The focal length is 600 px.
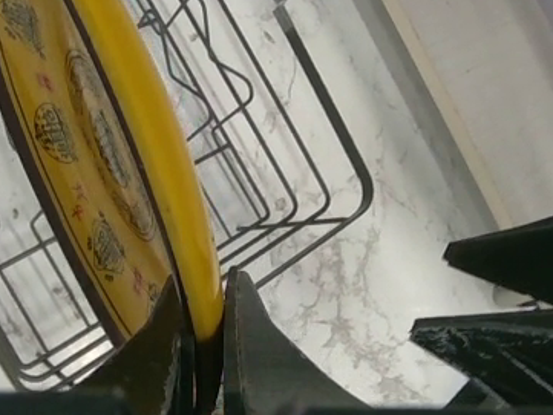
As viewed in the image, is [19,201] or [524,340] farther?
[19,201]

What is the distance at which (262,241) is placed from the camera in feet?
1.56

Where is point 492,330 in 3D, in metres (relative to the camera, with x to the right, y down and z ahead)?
(0.092, 0.052, 0.265)

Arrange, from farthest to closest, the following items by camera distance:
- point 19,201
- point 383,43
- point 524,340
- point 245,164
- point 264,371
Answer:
point 383,43 > point 245,164 > point 19,201 > point 524,340 > point 264,371

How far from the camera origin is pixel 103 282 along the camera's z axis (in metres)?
0.18

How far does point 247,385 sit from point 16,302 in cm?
33.0

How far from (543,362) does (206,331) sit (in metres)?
0.20

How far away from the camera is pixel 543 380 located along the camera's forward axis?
0.867 feet

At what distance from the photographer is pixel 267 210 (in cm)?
48.2

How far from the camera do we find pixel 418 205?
0.58 m

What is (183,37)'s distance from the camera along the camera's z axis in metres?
0.48

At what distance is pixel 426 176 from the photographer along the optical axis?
59.3 cm

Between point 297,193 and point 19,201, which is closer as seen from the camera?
point 19,201

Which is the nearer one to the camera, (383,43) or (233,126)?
(233,126)

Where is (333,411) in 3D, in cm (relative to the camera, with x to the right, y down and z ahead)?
(0.3, 1.2, 3.5)

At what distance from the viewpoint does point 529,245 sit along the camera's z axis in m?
0.32

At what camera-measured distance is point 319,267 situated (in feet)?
1.64

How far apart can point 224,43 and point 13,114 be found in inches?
13.52

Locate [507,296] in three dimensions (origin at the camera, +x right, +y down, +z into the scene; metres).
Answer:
(0.224, 0.087, 0.606)

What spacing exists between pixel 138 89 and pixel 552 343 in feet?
0.71

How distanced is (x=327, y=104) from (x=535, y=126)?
0.29 metres

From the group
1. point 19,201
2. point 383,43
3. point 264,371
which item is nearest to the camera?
point 264,371

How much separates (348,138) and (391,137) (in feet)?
0.64
